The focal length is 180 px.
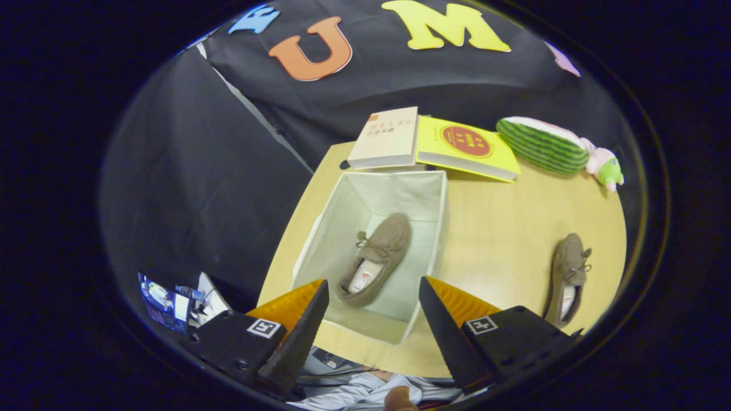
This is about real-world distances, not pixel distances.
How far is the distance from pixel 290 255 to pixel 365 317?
289mm

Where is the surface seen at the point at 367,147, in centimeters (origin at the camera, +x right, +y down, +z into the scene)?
(-0.8, -17.5, 44.3)

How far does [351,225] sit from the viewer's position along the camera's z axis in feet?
1.169

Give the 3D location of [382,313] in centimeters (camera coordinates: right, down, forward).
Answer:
(2.2, 22.8, 29.3)

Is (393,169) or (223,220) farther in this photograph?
(223,220)

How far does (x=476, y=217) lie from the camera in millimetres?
357

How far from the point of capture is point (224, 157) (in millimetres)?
640

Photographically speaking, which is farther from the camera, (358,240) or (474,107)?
(474,107)

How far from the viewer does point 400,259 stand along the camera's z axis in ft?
1.121

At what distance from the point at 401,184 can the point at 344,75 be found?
0.589m

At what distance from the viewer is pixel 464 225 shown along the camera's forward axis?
35.8 cm

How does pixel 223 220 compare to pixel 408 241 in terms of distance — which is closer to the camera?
pixel 408 241

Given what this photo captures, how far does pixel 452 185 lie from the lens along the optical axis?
0.433 meters

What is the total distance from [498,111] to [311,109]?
0.771 m

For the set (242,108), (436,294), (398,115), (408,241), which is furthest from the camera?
(242,108)

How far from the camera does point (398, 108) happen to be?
0.590 metres

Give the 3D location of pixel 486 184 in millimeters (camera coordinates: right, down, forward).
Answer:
(293, -70, 397)

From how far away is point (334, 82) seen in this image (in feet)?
1.781

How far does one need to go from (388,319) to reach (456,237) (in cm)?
23.0

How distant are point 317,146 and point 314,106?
0.263 metres

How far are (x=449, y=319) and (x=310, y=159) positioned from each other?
1054 mm

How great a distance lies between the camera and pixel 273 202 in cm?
90.9

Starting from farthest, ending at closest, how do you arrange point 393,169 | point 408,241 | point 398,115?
point 398,115 > point 393,169 > point 408,241
